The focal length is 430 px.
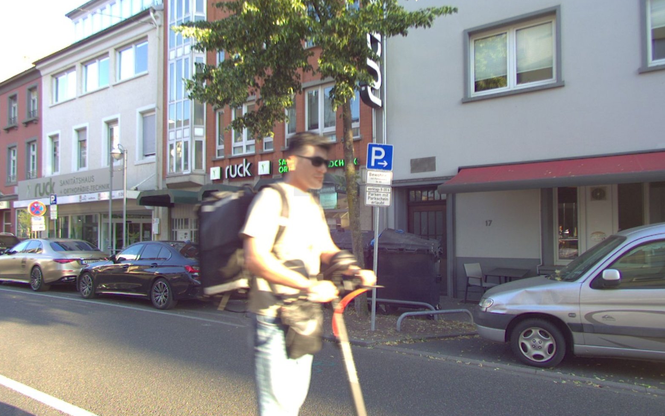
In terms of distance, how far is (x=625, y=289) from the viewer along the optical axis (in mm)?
4701

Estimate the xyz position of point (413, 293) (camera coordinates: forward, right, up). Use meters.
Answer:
(7.84, 1.49, -1.52)

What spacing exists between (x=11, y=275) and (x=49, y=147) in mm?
10648

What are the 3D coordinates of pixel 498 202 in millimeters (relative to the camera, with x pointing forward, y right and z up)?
(9763, 3730, 111)

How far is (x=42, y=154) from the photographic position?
2087 cm

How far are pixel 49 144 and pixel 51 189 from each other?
4.06m

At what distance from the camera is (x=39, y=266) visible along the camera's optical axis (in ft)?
37.4

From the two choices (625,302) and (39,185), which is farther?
(39,185)

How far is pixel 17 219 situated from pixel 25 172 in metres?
2.69

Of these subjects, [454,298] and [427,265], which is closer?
[427,265]

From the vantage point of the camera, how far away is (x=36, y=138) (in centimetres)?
2134

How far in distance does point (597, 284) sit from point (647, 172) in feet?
10.1

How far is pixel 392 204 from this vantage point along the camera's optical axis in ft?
22.2

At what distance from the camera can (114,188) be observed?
609 inches

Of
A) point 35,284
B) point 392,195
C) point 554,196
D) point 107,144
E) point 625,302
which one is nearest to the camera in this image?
point 625,302

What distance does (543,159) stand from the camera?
9148 millimetres

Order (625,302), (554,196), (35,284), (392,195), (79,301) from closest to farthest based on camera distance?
(625,302) → (392,195) → (554,196) → (79,301) → (35,284)

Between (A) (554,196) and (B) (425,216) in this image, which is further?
(B) (425,216)

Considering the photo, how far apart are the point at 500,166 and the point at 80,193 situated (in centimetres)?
1555

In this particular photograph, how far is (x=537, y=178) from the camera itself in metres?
7.60

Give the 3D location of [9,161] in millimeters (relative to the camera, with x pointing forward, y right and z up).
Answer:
(23029, -17962, 2518)

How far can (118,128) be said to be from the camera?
57.7 feet

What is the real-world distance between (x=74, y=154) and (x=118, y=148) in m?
3.56
